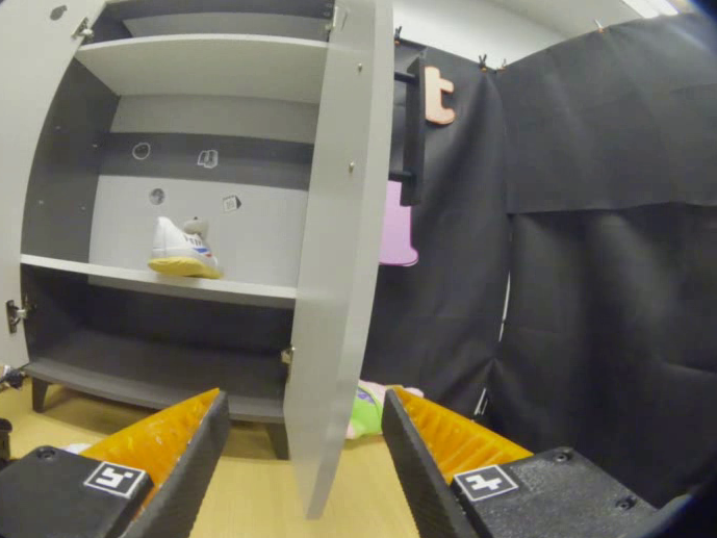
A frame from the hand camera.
Question: Who is nearer to the camera, pixel (x=427, y=315) or pixel (x=254, y=492)?
Answer: pixel (x=254, y=492)

Question: How far do you reckon pixel (x=28, y=346) is from pixel (x=480, y=340) (cm)? Leave out the unit.
Answer: 133

Question: Need the closer of pixel (x=431, y=118) and pixel (x=491, y=460) to the camera.
Answer: pixel (x=491, y=460)

Question: If I'm looking through this camera, how far away is pixel (x=507, y=176) (cm)? Leave out the unit.
Answer: 114

